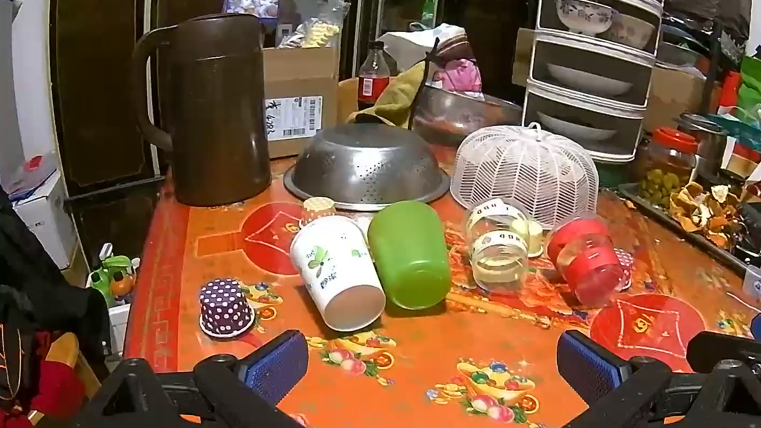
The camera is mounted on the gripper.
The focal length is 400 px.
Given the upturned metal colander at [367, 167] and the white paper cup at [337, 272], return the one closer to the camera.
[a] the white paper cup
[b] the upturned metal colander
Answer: a
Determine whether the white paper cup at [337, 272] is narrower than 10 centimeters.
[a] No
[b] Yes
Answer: b
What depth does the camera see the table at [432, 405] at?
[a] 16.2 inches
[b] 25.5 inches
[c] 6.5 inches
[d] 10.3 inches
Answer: d
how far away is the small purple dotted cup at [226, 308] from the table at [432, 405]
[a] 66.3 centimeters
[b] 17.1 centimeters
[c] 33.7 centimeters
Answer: b
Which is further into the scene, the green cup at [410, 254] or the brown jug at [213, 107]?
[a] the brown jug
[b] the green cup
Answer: a
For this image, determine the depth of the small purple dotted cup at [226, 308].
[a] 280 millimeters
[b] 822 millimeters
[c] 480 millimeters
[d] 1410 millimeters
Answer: a
